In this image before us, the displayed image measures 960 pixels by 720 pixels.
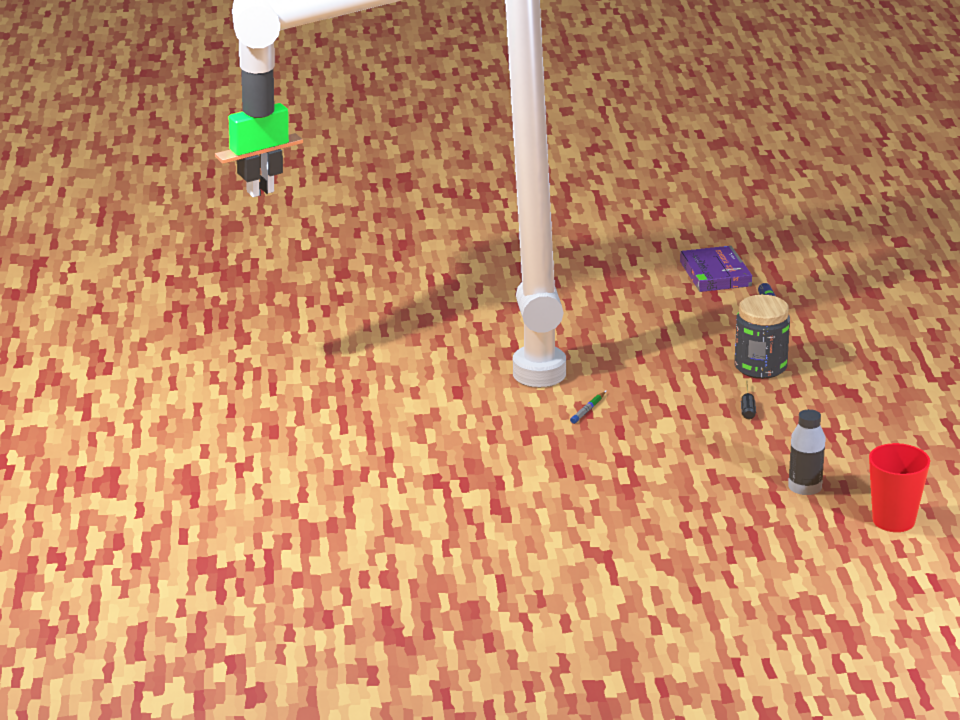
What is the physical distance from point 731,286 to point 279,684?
1.206 meters

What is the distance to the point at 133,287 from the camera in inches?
145.72

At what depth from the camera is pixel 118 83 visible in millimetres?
4448

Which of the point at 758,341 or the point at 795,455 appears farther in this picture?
the point at 758,341

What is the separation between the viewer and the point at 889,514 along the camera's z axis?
3.045 meters

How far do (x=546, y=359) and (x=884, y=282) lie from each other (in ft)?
2.071

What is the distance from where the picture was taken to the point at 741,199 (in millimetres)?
3963

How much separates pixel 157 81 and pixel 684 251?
124.3 centimetres

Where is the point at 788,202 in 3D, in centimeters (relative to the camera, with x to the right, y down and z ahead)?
(52.8, -27.0, 395.0)

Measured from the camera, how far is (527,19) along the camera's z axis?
10.286 ft

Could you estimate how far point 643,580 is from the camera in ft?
9.744

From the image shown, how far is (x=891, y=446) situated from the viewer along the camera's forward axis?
3070 mm

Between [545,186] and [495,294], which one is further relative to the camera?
[495,294]

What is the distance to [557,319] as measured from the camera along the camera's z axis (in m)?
3.357

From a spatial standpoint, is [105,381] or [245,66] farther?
[105,381]

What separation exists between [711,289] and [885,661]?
3.238 ft

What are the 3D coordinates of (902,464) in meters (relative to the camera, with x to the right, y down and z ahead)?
(0.563, 0.139, 3.078)
